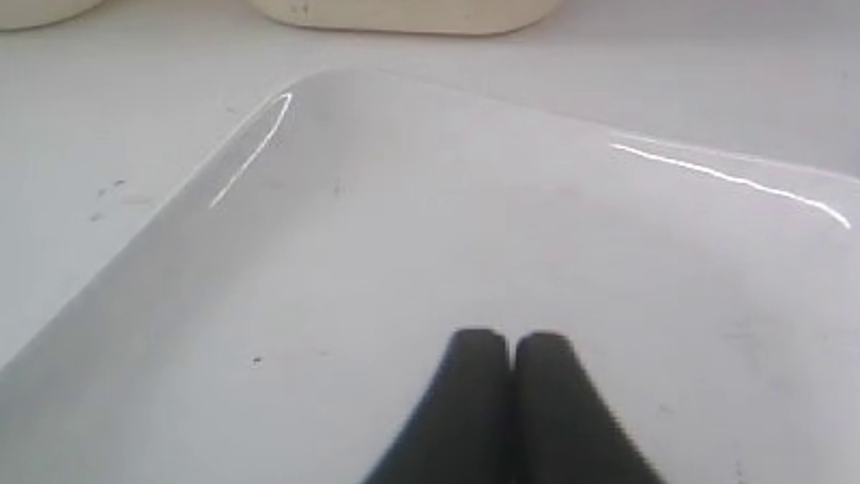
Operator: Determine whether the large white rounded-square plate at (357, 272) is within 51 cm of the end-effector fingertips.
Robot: Yes.
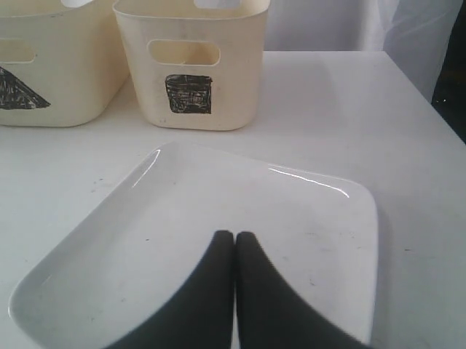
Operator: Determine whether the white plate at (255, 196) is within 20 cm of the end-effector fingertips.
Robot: No.
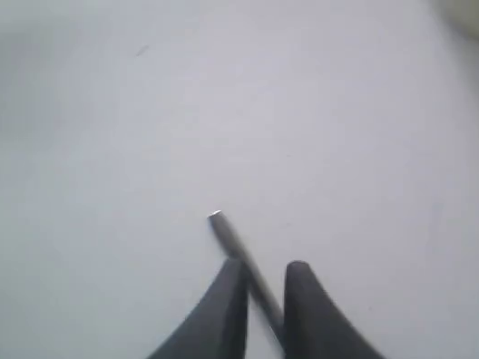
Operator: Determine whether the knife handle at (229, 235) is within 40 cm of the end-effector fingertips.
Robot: Yes.
